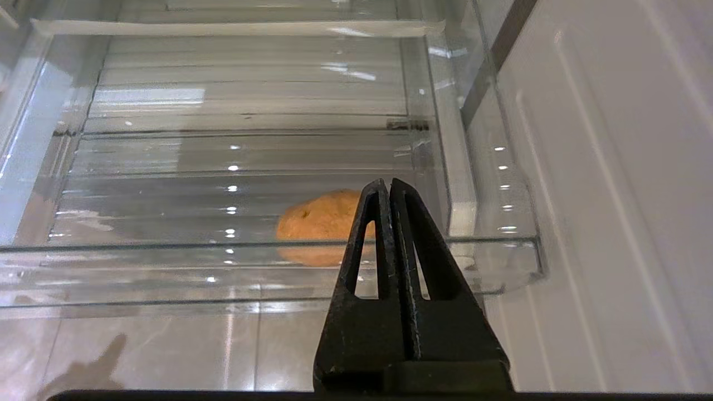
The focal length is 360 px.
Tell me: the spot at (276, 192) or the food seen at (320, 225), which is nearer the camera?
the food seen at (320, 225)

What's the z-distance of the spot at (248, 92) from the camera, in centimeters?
about 43.0 centimeters

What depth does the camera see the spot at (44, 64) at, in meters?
about 0.371 meters

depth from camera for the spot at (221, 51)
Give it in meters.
about 0.443 meters

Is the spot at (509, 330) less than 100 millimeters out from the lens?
nope

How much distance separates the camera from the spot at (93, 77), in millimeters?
about 420 millimeters

